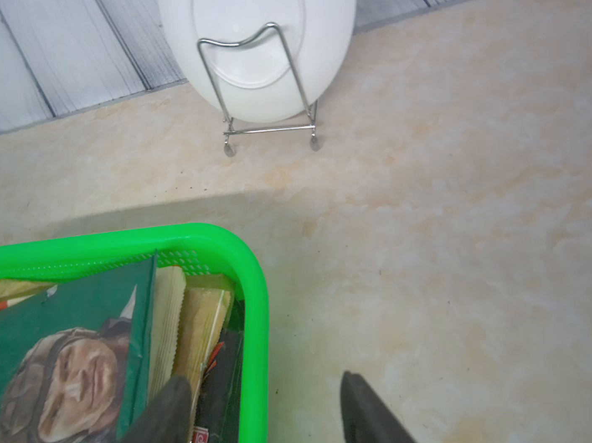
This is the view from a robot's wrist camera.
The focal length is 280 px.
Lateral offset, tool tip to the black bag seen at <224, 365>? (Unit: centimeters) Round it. left 3 cm
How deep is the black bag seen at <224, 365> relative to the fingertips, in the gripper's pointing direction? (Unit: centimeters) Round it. 7 cm
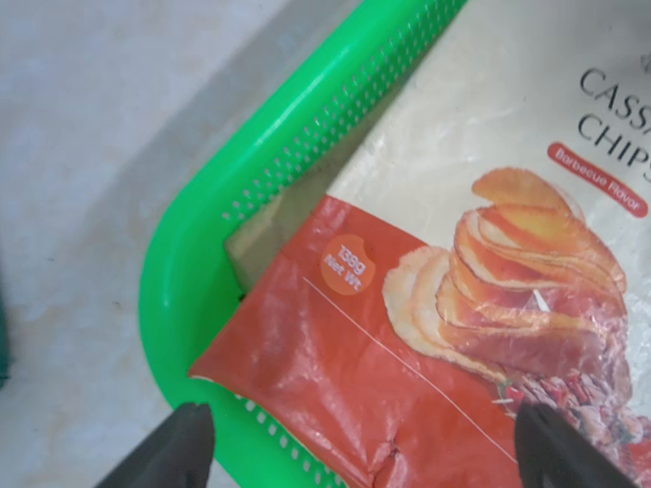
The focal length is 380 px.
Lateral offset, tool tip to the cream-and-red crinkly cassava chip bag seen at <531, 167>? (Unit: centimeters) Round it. right 8 cm
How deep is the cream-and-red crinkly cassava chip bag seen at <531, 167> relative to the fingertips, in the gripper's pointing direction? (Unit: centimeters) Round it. 10 cm
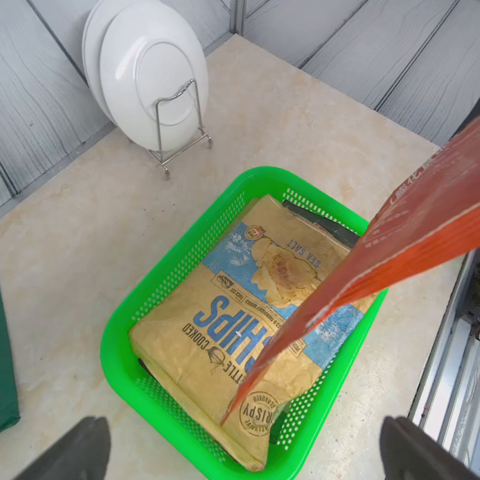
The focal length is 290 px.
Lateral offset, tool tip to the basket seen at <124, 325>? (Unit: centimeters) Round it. left 13 cm
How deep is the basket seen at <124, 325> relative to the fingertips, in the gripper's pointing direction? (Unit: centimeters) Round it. 22 cm
